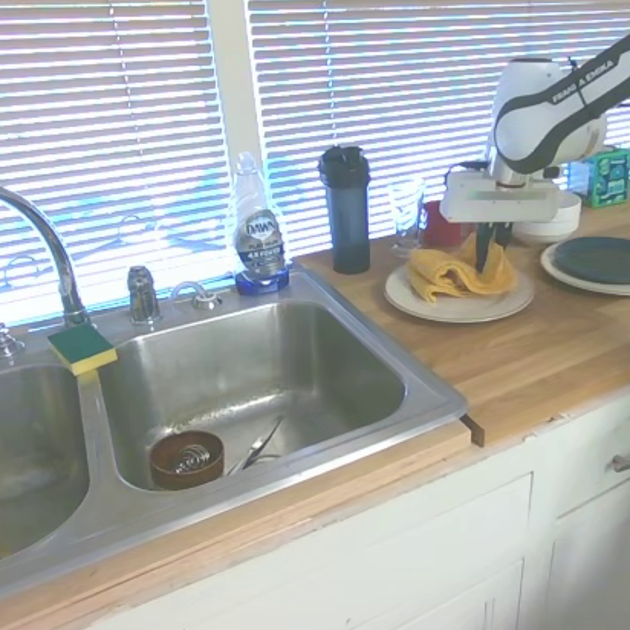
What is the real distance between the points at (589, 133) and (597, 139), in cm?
2.4
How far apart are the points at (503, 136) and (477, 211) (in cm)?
19.0
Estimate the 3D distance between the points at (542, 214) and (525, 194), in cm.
5.1
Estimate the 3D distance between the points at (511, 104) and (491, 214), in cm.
22.2
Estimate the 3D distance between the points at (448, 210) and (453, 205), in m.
0.010
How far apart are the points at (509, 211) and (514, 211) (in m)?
0.008
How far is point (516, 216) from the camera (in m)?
0.990
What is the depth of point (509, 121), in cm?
78.3
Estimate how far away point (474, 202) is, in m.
0.957
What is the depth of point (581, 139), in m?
0.806
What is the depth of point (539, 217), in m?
1.004
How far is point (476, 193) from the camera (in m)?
0.952
